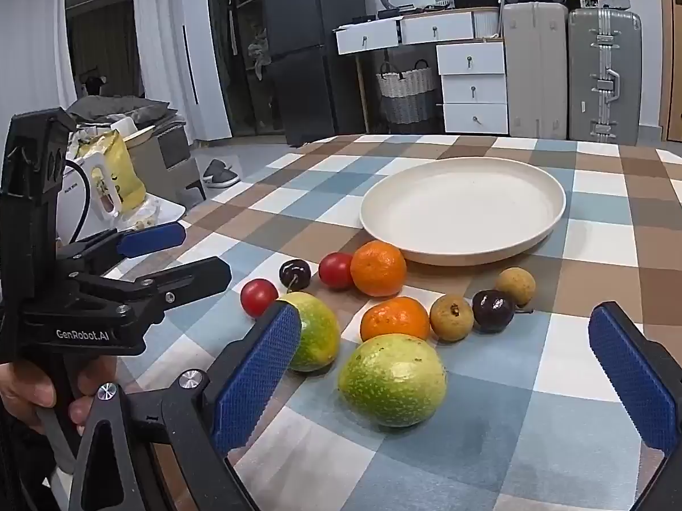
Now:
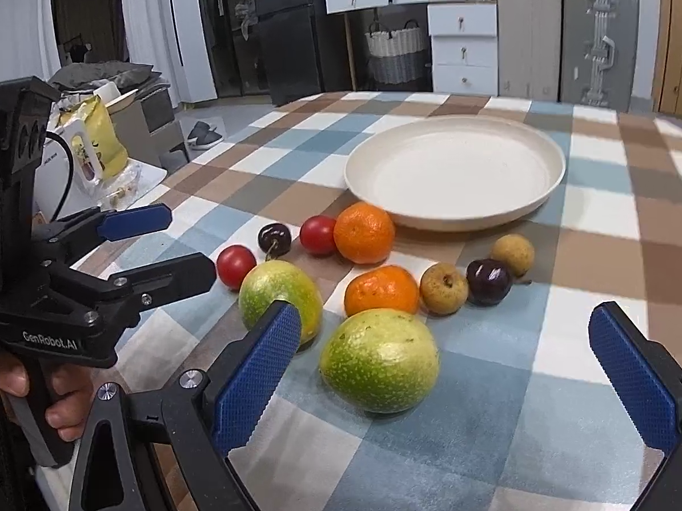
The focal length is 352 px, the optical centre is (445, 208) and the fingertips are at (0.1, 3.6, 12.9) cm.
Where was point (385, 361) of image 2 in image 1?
[396, 378]
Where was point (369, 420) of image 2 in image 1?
[383, 435]
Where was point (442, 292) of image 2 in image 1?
[450, 320]
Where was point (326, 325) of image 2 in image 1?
[344, 351]
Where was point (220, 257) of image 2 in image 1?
[243, 289]
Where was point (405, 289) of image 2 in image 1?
[416, 318]
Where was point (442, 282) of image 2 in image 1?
[450, 311]
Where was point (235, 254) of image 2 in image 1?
[257, 287]
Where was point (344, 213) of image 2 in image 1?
[360, 250]
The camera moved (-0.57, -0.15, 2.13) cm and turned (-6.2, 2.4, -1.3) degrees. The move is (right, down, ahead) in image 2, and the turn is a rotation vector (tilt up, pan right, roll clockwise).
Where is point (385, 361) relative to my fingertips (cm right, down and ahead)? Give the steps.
Match in image 1: (396, 378)
Lens distortion: too large to triangulate
Depth ≈ 13.1 cm
Right of the camera ≈ -2.4 cm
Down from the camera ≈ 6.2 cm
Offset = (right, down, depth) − fingertips = (-2.4, 6.2, 13.1) − (0.1, 3.6, 12.9) = (-2.5, 2.6, 0.2) cm
Would the fingertips close on that exact spot? no
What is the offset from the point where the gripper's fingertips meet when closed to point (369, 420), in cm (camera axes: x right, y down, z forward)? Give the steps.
Match in image 1: (383, 435)
Lens distortion: too large to triangulate
Depth ≈ 15.1 cm
Right of the camera ≈ -3.8 cm
Down from the camera ≈ 10.7 cm
Offset = (right, down, depth) − fingertips = (-3.8, 10.7, 15.1) − (0.1, 3.6, 12.9) = (-3.9, 7.1, 2.2) cm
Would the fingertips close on that exact spot? no
